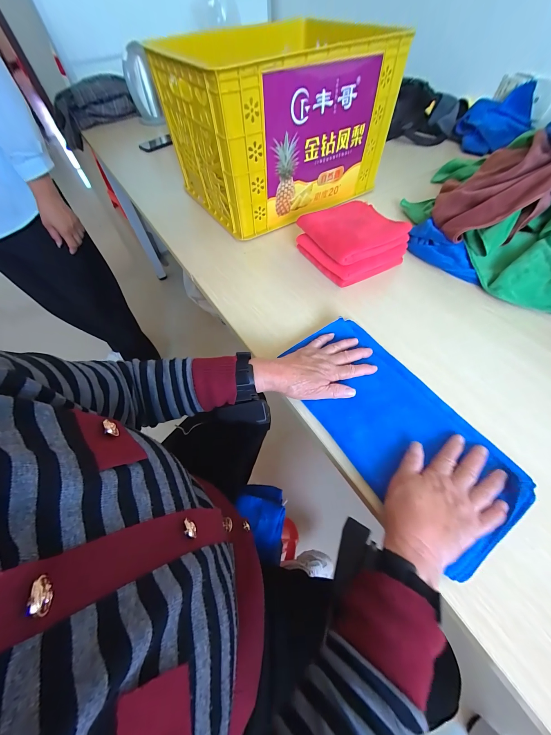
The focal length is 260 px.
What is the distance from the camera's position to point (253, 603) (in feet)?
1.082

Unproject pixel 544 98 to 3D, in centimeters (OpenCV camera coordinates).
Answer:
(96.6, -96.6, 93.2)

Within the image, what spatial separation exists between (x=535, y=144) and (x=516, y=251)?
8.46 inches

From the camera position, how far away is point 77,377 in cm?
26.0

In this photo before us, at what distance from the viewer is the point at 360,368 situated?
39.8 cm

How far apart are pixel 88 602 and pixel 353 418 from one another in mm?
311

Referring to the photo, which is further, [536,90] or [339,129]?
[536,90]

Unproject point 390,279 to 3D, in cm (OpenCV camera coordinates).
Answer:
(24.6, -18.8, 55.7)

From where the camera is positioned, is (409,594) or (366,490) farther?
(366,490)

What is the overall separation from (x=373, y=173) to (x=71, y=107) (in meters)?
1.489

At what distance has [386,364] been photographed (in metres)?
0.417

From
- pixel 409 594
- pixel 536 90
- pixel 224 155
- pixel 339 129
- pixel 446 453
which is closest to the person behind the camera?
pixel 409 594

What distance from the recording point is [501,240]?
514 millimetres

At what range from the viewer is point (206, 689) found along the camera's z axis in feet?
0.483

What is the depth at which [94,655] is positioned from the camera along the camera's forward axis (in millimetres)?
123

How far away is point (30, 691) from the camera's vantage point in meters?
0.106

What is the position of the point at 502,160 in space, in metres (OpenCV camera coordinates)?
(0.512, -0.467, 0.586)

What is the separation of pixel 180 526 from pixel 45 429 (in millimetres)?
120

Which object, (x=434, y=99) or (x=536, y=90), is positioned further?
(x=434, y=99)

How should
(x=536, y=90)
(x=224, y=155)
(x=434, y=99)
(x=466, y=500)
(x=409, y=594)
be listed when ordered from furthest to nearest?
(x=434, y=99) > (x=536, y=90) > (x=224, y=155) > (x=466, y=500) > (x=409, y=594)

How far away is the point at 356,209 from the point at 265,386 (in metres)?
0.493

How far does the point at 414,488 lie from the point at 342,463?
88 mm

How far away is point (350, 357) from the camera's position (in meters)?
0.410
